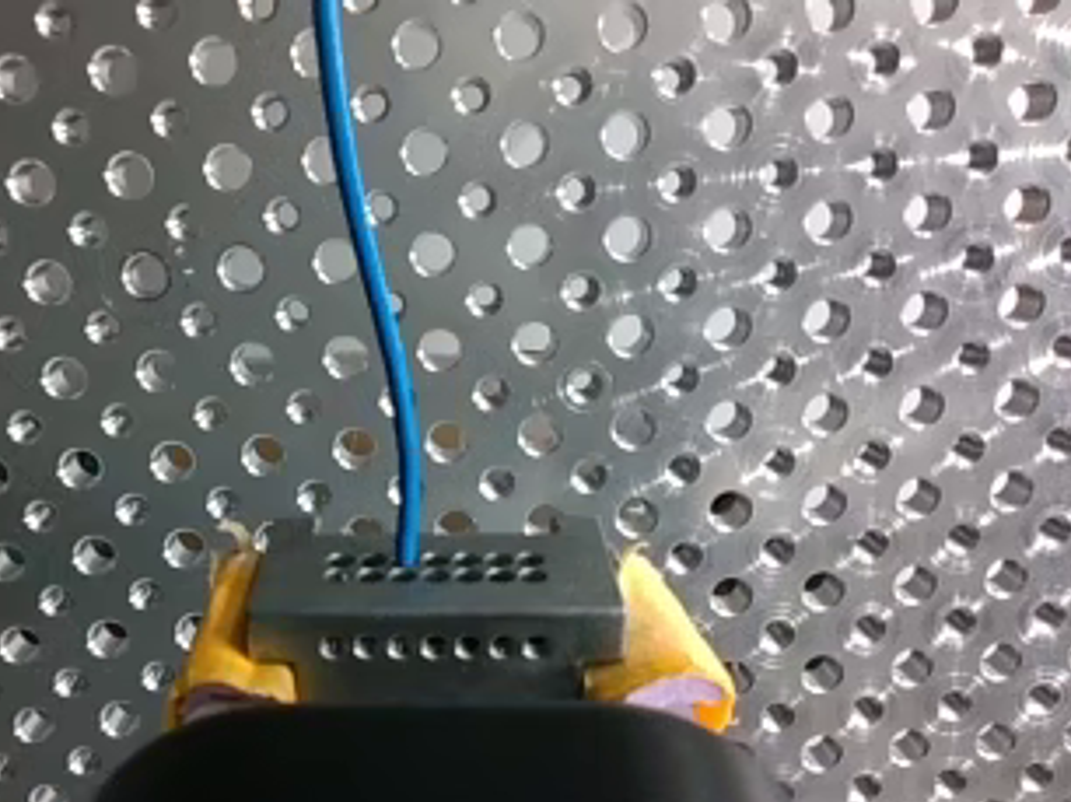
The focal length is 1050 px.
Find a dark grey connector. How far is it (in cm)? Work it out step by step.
Location: (435, 579)
Edges: (250, 611), (621, 611)
Apparent span = 621 - 250 = 371 px
True span ≈ 4.1 cm
Depth = focal length × true span / apparent span = 1050 × 4.1 / 371 = 11.6 cm
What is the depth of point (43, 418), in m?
0.23
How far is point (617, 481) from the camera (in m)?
0.23
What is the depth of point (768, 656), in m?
0.24
